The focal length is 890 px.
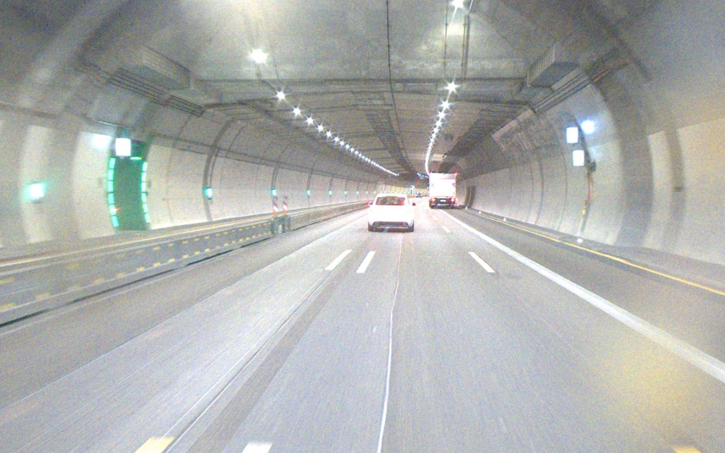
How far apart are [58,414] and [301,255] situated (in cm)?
1572

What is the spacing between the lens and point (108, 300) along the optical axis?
12.7 meters

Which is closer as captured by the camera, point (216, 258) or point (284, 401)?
point (284, 401)

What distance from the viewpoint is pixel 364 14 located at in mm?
28090

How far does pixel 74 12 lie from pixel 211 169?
70.7ft

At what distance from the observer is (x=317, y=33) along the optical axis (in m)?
29.0

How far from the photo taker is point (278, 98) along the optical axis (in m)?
35.4

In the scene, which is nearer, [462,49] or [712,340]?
[712,340]

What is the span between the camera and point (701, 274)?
52.7ft

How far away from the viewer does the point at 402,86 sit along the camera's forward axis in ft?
109

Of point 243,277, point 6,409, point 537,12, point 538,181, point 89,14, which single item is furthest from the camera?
point 538,181

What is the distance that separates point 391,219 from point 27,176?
45.2 feet

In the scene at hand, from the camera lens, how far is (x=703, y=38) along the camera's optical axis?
680 inches

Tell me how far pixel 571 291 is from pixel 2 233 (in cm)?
1455

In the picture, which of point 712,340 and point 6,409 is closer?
point 6,409

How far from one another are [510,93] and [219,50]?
11.8 meters

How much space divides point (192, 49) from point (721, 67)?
17497mm

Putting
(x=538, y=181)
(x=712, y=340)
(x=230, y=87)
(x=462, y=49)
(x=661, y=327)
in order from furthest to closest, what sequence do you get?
(x=538, y=181) → (x=230, y=87) → (x=462, y=49) → (x=661, y=327) → (x=712, y=340)

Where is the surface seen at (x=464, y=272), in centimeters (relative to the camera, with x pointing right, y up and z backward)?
(200, -86, -1744)

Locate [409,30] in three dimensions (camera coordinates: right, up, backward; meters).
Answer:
(1.55, 6.11, -28.85)

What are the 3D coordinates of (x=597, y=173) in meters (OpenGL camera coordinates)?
(7.85, 1.68, -29.28)

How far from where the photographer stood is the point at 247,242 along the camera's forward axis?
989 inches

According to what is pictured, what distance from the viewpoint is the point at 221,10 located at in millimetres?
26987
